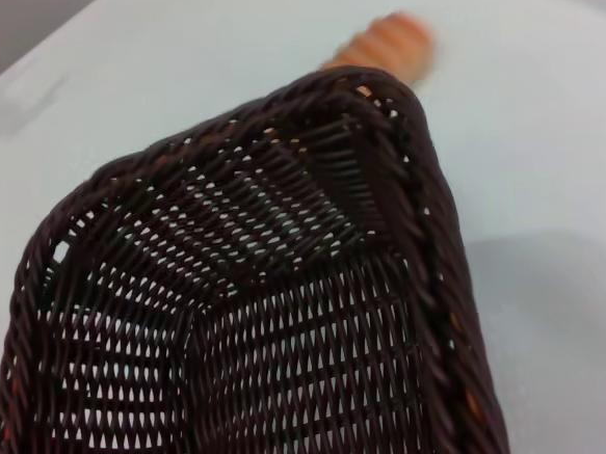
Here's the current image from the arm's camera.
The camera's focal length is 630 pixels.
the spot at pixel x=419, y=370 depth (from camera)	34.2 cm
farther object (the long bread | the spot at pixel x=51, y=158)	the spot at pixel x=51, y=158
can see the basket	yes
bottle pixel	can't see any bottle
